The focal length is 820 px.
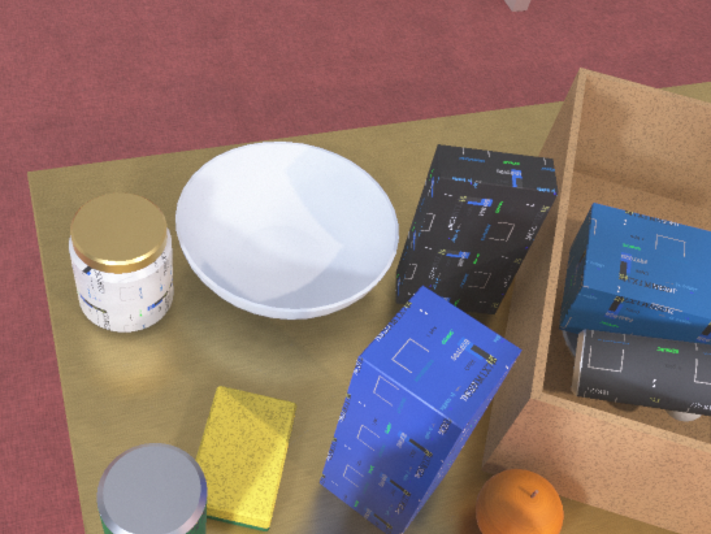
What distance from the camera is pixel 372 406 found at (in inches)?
20.15

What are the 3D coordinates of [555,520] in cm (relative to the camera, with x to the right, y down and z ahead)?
(14.3, 18.2, 59.1)

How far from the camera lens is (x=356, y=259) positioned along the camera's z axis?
759 millimetres

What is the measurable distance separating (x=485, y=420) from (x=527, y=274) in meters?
0.136

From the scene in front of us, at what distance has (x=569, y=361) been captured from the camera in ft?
2.425

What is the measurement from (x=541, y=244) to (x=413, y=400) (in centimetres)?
28.1

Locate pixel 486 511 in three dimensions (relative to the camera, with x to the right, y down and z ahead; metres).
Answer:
(0.095, 0.178, 0.596)

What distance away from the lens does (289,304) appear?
72.4 cm

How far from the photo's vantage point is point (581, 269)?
686mm

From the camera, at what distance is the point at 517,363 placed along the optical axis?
0.651m

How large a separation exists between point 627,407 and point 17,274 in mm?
1223

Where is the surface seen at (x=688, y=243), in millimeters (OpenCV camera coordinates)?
(275, -19, 704)

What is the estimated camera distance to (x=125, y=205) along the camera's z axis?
0.649 metres

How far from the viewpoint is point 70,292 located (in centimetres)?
70.2

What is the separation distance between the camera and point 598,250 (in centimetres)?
69.0
